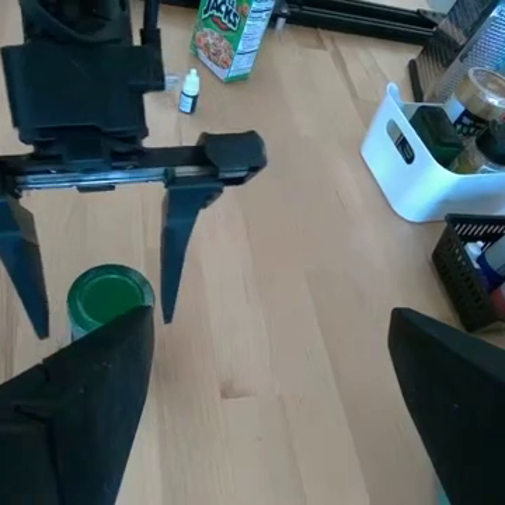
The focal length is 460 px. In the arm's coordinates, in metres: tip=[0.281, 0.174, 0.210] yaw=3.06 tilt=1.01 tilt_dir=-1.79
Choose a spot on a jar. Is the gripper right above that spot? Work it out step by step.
Jar: pixel (110, 298)
Where the gripper would land: (174, 486)
Error right in the image: about -0.051 m
Error up in the image: about 0.069 m
Image right, in the arm's axes = (cos(yaw), sin(yaw)) = (cos(3.06), sin(3.06)) = (-0.997, 0.082)
Image up, in the arm's axes = (-sin(yaw), cos(yaw)) = (-0.082, -0.997)
Move = error right * image right + error up * image up = -0.051 * (-0.997, 0.082) + 0.069 * (-0.082, -0.997) = (0.045, -0.073) m
Target = tip + move = (0.281, 0.174) + (0.045, -0.073) = (0.326, 0.101) m
Length of the move = sqrt(0.045^2 + (-0.073)^2) = 0.086 m
Lined up (within 0.02 m)? 0.086 >= 0.02, so no
